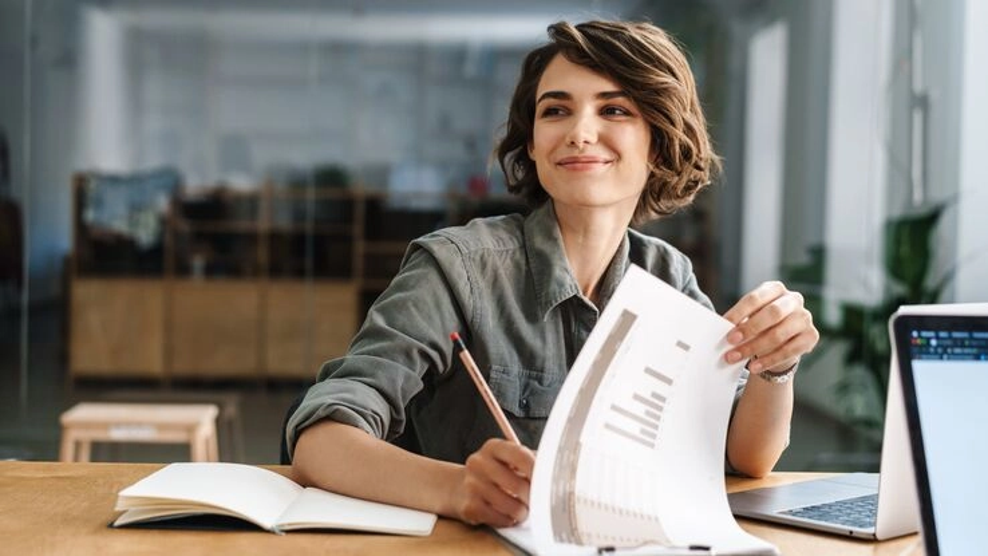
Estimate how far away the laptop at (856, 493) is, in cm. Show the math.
Endpoints: (906, 305), (844, 536)
True size ≈ 25.4 cm
Apparent size = √((906 - 844)² + (536 - 305)²) = 239 px
Focal length ≈ 1190 px
Depth = focal length · true size / apparent size = 1190 · 25.4 / 239 = 126.5 cm
